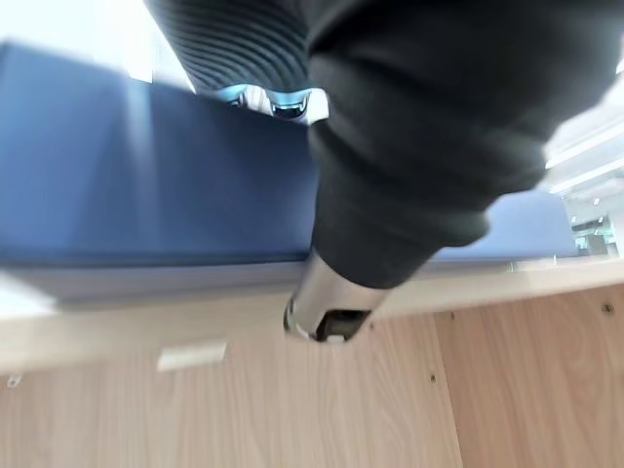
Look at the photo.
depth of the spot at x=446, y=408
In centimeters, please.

About 41.7 centimeters

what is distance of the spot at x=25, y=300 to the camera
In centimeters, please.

About 8.3 centimeters

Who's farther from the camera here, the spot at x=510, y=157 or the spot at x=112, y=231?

The spot at x=112, y=231

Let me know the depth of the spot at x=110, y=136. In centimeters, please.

About 7.2 centimeters

